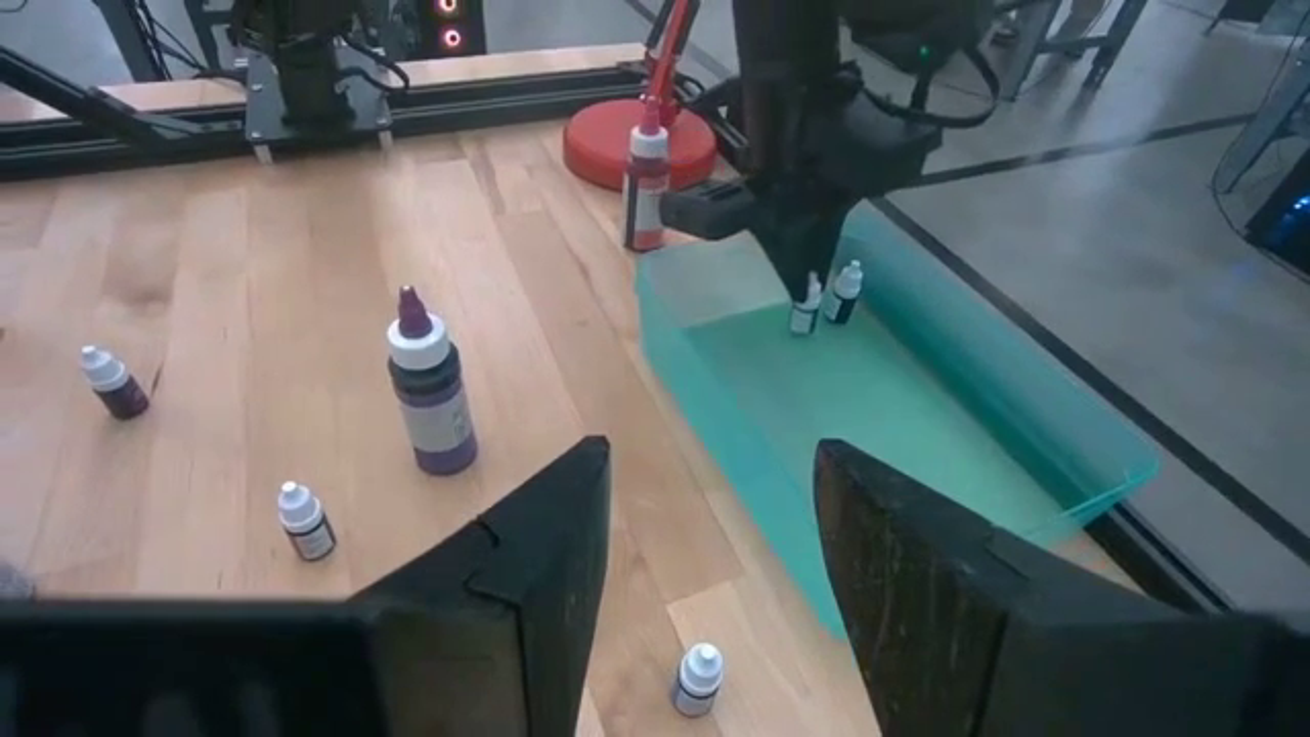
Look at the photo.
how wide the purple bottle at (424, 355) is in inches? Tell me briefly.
The width of the purple bottle at (424, 355) is 1.2in.
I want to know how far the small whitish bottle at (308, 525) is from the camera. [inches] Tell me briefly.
In this image, the depth of the small whitish bottle at (308, 525) is roughly 12.4in.
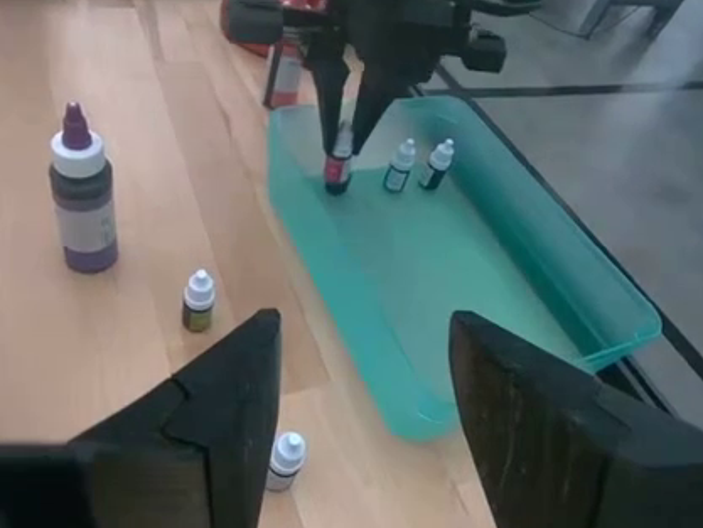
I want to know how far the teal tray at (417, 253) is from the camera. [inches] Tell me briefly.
In this image, the depth of the teal tray at (417, 253) is roughly 17.2in.
